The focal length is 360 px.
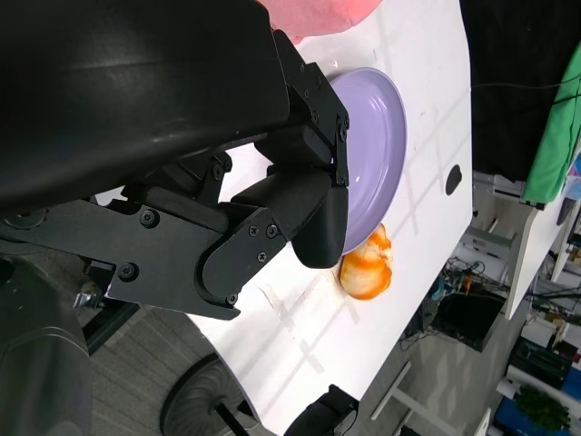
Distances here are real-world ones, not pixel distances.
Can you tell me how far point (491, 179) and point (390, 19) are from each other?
849 mm

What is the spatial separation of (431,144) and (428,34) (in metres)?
0.173

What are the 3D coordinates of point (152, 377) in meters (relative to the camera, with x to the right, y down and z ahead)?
(-0.452, 0.506, 1.133)

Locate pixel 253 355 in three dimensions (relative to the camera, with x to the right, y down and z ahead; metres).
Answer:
(-0.047, 0.155, 0.404)

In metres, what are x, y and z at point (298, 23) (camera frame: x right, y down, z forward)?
(0.002, -0.147, 0.270)

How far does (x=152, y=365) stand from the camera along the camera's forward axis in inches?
43.96

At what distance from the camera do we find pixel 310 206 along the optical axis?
0.123 metres

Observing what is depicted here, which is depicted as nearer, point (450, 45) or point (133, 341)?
point (450, 45)

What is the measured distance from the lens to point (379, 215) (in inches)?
18.98

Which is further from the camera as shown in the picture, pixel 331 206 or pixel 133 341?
pixel 133 341

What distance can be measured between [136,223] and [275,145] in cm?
6.3

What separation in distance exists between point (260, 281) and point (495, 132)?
0.867 metres

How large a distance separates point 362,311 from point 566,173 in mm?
762

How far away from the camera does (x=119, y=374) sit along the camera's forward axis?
104.6 cm

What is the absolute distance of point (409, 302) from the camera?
2.379ft

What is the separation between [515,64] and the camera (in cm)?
79.3

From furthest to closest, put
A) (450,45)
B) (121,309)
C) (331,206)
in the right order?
(121,309)
(450,45)
(331,206)

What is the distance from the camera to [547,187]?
3.162ft

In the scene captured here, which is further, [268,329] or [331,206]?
[268,329]

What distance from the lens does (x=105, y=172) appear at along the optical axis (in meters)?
0.062

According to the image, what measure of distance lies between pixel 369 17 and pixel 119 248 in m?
0.394

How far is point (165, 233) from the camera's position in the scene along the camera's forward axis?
8.6cm

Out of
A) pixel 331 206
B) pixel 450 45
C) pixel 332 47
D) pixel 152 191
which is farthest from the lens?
pixel 450 45
